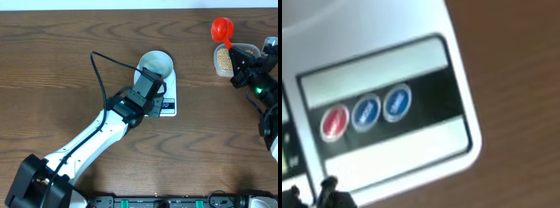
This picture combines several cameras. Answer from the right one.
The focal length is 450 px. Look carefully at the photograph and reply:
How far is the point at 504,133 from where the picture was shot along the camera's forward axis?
0.236m

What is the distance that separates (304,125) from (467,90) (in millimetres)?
74

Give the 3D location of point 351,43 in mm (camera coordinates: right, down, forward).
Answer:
(-30, -26, 187)

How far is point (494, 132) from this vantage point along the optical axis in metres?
0.234

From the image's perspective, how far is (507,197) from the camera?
0.235 m

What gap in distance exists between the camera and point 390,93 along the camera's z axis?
196 mm

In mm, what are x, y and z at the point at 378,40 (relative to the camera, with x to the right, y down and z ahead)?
(-19, -27, 192)

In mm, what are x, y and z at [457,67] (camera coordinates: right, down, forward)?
(15, -16, 206)

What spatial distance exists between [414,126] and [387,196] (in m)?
0.038

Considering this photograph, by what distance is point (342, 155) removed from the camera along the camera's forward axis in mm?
190

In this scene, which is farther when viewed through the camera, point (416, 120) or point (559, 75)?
point (559, 75)

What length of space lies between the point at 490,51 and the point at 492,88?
18 millimetres

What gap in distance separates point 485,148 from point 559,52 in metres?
0.064

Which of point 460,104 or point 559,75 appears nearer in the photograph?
point 460,104

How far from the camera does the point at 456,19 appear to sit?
0.229m

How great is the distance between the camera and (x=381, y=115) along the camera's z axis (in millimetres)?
195

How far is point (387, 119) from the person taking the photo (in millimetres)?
196

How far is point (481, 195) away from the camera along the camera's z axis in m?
0.231

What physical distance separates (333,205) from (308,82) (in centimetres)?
10.4
